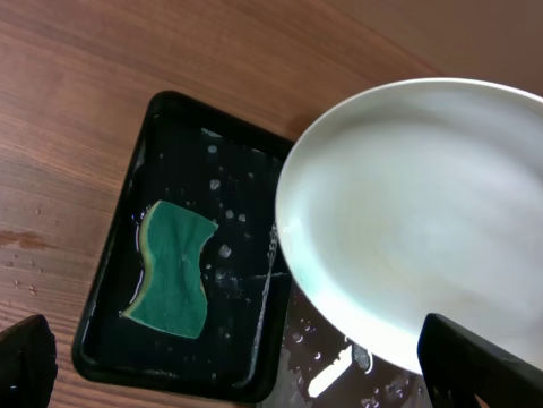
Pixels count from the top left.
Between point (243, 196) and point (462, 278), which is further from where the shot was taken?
point (243, 196)

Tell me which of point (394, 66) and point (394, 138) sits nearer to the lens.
point (394, 138)

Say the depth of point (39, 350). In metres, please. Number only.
0.084

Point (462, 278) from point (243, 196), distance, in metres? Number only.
0.244

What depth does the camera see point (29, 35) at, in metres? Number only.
0.338

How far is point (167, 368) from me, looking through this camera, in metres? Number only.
0.335

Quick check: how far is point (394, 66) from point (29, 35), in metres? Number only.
0.502

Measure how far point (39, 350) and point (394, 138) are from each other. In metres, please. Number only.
0.185

